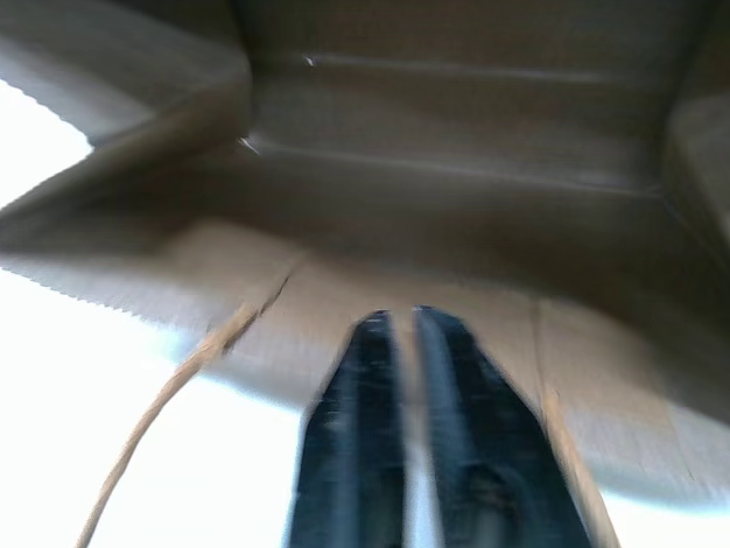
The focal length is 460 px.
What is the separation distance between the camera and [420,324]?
8.9 cm

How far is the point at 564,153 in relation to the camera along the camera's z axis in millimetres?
209

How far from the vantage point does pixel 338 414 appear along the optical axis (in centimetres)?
6.5

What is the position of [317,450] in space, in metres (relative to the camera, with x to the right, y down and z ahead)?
(-0.006, 0.024, 0.062)

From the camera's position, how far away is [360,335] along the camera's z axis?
0.270ft

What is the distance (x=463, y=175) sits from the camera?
23.0cm

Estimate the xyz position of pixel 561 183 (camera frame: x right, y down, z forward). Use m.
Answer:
(0.092, -0.043, 0.216)

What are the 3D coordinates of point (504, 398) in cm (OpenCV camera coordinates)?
(2.1, 1.9, 6.9)

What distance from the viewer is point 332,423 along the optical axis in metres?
0.063

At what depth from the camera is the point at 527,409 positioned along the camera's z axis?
0.224 feet

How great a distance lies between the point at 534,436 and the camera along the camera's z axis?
64 mm

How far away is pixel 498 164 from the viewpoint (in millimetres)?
224
